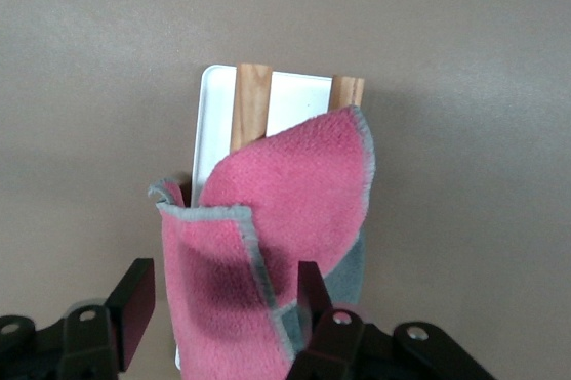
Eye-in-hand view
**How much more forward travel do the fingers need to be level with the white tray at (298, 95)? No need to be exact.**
5 inches.

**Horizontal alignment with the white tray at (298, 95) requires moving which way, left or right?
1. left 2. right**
2

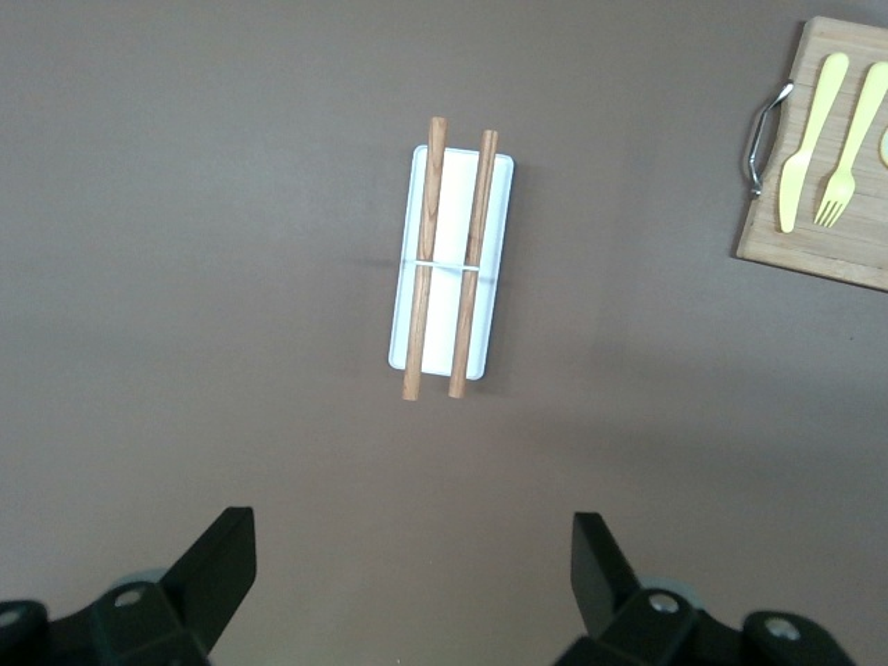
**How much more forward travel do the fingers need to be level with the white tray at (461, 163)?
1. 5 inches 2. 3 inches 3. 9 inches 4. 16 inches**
4

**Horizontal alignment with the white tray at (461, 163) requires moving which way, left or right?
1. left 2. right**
2

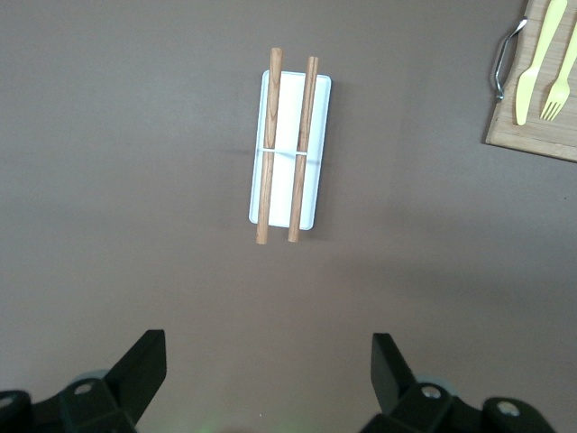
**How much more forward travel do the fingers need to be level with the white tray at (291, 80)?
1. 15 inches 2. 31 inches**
1

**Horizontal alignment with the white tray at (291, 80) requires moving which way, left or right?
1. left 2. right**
2

